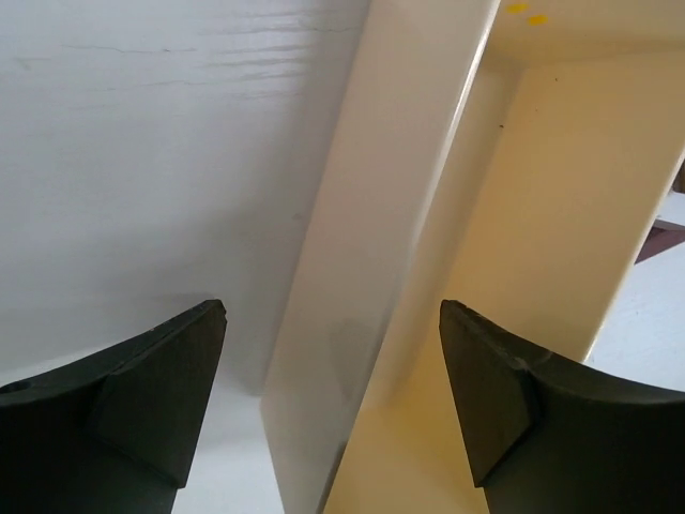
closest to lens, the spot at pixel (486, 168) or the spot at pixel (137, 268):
the spot at pixel (137, 268)
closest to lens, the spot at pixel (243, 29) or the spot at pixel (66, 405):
the spot at pixel (66, 405)
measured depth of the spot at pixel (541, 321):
14 centimetres
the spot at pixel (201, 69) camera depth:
13 centimetres
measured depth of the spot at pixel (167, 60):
12 centimetres
